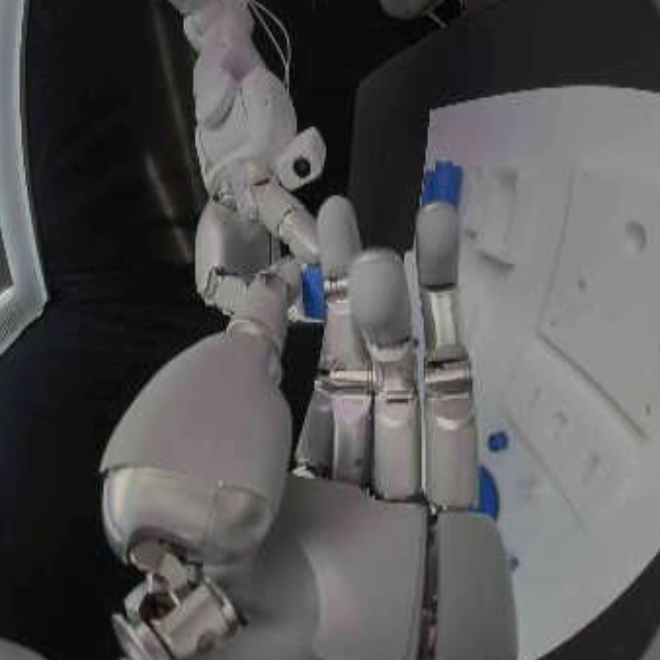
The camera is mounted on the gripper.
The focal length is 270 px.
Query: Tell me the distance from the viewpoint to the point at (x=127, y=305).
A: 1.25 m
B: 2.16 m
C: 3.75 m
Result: A: 1.25 m
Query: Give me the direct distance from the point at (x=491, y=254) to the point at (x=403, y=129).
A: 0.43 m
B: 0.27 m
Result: B: 0.27 m
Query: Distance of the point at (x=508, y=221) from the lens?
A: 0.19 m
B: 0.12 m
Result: A: 0.19 m
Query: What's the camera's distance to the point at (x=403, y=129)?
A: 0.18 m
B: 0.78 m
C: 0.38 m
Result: C: 0.38 m
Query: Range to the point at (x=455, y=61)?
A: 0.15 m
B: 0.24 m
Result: B: 0.24 m
